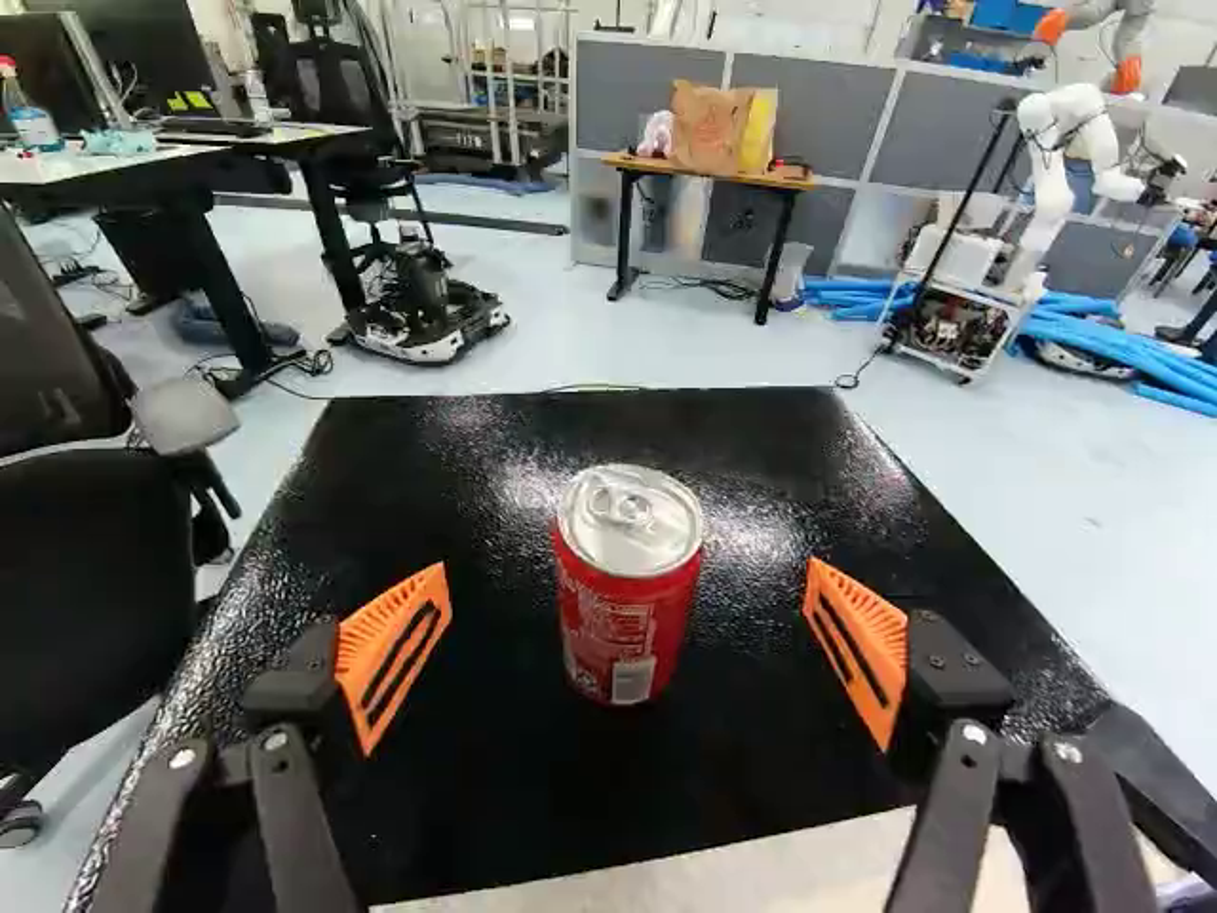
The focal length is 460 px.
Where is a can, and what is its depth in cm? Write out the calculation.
Location: (630, 630)
Edges: (556, 585), (696, 585)
Apparent span = 696 − 556 = 140 px
Physical span ≈ 5.5 cm
Distance = focal length × physical span / apparent span = 460 × 5.5 / 140 = 18.1 cm
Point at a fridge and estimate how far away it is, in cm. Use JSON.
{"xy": [495, 799], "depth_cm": 18.2}
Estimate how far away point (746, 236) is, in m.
2.812
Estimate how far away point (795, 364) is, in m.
2.306
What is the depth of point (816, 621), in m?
0.170
